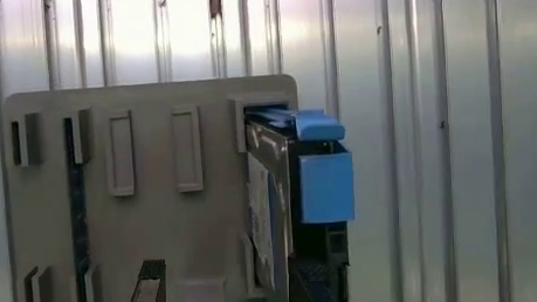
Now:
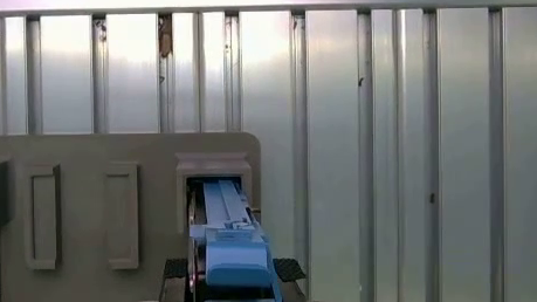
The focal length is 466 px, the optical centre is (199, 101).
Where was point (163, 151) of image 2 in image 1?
[218, 93]
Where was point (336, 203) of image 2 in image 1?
[363, 131]
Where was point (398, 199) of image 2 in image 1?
[414, 126]
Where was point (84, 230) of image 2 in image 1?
[156, 162]
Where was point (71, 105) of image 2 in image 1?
[139, 60]
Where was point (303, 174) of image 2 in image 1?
[334, 109]
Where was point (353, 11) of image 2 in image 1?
out of view
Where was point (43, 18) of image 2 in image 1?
out of view
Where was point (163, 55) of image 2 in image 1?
[212, 15]
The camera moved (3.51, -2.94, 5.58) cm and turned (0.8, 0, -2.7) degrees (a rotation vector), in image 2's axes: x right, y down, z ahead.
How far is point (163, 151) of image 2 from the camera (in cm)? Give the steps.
Match in image 1: (218, 93)
Lens distortion: small
Without the rotation = (218, 93) rotated by (-0.8, 0, 2.7) degrees = (218, 100)
Shift in x = 218 − 163 = 55 px
Pixels from centre = 218 − 199 = 19 px
Depth = (focal length × move right − pixels from centre × move ahead) / shift = (466 × 3.51 − 19 × 5.58) / 55 = (1635.66 − 106.02) / 55 = 1529.64 / 55 = 27.8 cm
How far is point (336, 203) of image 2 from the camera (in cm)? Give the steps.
Match in image 1: (363, 131)
Lens distortion: small
Without the rotation = (363, 131) rotated by (-0.8, 0, 2.7) degrees = (361, 145)
Shift in y = 145 − 203 = -58 px
Pixels from centre = 145 − 101 = 44 px
Depth = (focal length × move down − pixels from centre × move ahead) / shift = (466 × (-2.94) − 44 × 5.58) / (-58) = (-1370.04 − 245.52) / (-58) = -1615.56 / (-58) = 27.9 cm
